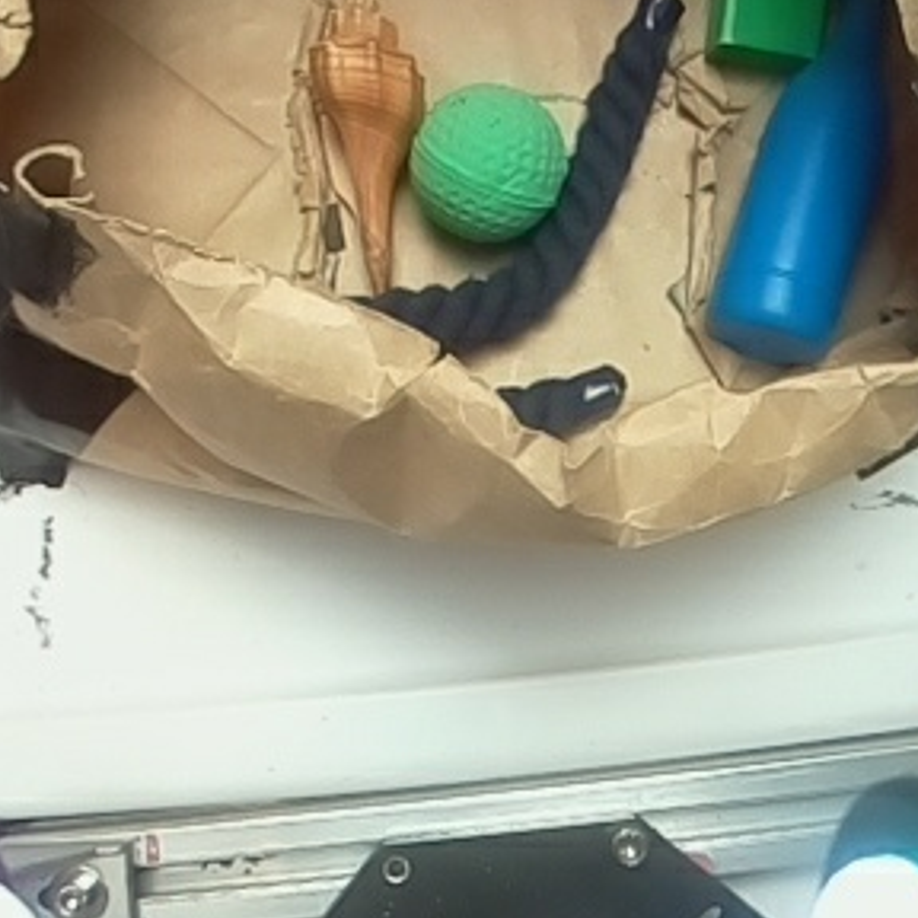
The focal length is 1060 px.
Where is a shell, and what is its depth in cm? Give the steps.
Position in the image: (355, 100)
Endpoints: (332, 149), (419, 120)
Apparent size = sqrt((419 - 332)^2 + (149 - 120)^2) = 92 px
Actual size ≈ 2.4 cm
Distance from the camera = focal length * actual size / apparent size = 1060 * 2.4 / 92 = 27.7 cm
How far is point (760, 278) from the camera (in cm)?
26.5
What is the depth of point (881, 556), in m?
0.285
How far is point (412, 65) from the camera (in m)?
0.274
